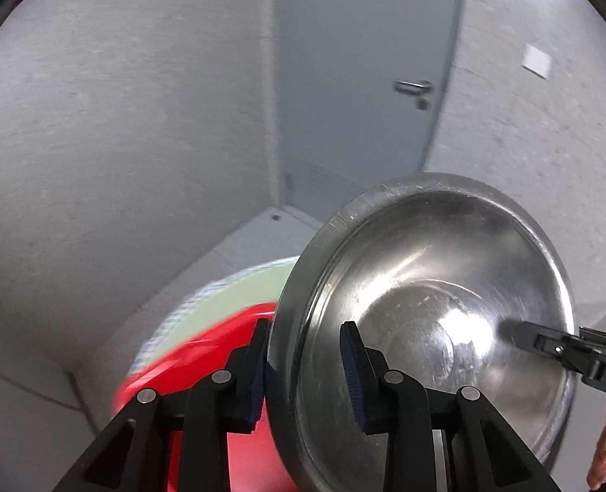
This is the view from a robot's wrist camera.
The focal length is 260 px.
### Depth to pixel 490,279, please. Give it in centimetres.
15.4 cm

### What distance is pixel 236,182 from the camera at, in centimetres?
134.2 cm

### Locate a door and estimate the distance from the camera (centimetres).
367,96, 91.3 cm

